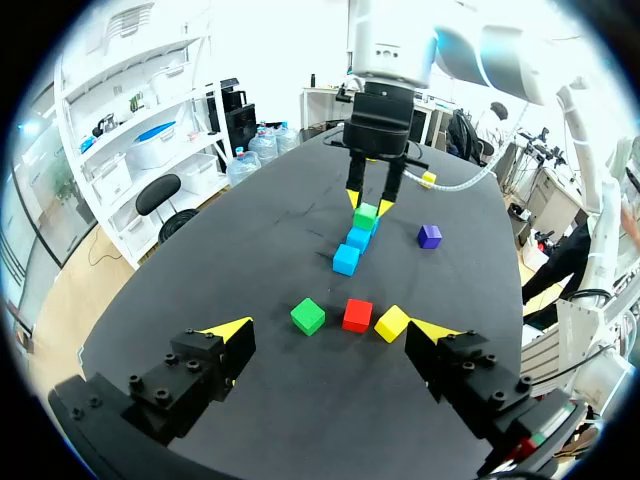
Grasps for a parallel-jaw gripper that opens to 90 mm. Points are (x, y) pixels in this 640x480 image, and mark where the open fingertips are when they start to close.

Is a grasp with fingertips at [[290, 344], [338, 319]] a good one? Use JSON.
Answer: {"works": false, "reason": "blocked"}

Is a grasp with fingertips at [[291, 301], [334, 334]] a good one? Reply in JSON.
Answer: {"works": true}

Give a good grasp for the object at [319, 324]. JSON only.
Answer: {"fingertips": [[286, 310], [332, 330]]}

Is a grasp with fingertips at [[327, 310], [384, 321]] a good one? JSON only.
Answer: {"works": false, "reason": "blocked"}

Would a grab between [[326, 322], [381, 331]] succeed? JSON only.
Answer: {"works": false, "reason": "blocked"}

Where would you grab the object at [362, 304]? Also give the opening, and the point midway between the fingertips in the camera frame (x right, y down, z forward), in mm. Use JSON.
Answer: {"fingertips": [[333, 334], [376, 304]], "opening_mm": 69, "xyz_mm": [33, 95, 253]}

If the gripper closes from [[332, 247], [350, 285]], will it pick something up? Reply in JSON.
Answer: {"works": true}

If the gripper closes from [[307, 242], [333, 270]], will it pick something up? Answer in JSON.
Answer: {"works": false, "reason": "finger_hits_object"}

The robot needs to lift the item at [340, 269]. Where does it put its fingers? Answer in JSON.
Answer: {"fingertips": [[329, 258], [362, 269]]}

